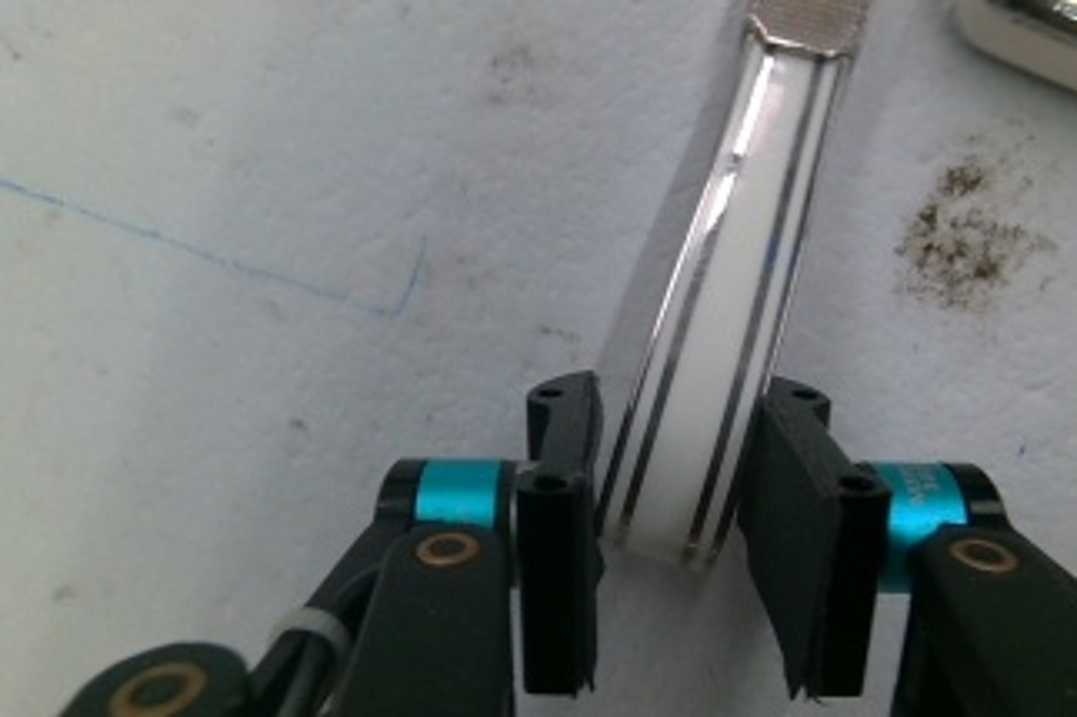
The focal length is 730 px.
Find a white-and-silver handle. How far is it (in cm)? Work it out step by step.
Location: (718, 378)
Opposite edges: (679, 258), (792, 288)
Size in the image = sqrt((792 - 679)^2 + (288 - 258)^2) = 117 px
Actual size ≈ 1.6 cm
Distance = focal length * actual size / size in the image = 730 * 1.6 / 117 = 10.0 cm
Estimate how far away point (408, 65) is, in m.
0.113
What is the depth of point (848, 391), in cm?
11.4
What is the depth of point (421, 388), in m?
0.116
